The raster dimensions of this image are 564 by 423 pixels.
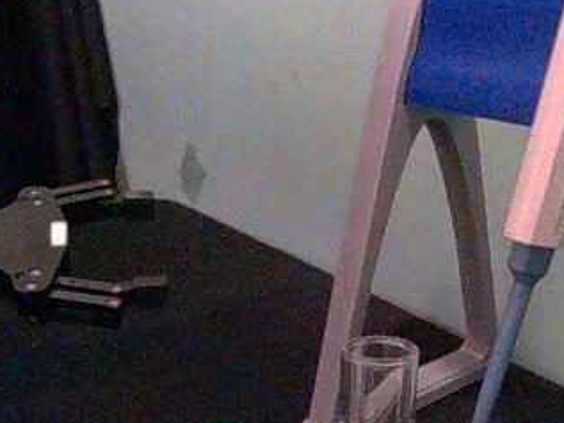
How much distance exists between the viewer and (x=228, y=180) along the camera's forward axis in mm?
813

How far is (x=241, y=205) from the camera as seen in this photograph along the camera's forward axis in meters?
0.801

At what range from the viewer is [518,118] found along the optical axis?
1.031 feet

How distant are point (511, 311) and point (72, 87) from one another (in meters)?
0.833

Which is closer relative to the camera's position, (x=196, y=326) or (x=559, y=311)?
(x=559, y=311)

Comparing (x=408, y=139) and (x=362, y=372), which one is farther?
(x=408, y=139)

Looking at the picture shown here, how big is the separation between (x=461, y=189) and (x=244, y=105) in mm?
367

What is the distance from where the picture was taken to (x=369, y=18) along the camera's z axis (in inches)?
22.40

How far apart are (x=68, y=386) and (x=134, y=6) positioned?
1.803 ft

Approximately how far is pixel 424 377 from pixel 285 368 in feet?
0.348

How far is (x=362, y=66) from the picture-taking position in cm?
58.6

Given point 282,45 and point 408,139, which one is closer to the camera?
point 408,139

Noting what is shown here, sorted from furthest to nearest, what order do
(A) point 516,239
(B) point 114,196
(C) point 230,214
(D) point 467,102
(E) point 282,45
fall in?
(C) point 230,214 > (E) point 282,45 > (B) point 114,196 > (D) point 467,102 > (A) point 516,239

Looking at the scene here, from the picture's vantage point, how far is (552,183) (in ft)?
0.880

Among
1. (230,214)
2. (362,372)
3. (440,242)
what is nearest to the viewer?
(362,372)

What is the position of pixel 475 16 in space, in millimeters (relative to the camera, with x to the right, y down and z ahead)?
(93, -92, 339)

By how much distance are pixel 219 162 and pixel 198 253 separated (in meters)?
0.126

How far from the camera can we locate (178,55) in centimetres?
84.2

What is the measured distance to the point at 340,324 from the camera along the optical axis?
1.298ft

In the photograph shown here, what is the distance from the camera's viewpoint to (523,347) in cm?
49.0

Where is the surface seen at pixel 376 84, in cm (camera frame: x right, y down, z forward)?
(5.1, -6.7, 37.9)

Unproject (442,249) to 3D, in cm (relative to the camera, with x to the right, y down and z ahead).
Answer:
(12.8, 3.1, 55.0)

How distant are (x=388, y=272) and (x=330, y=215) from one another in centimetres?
9.2
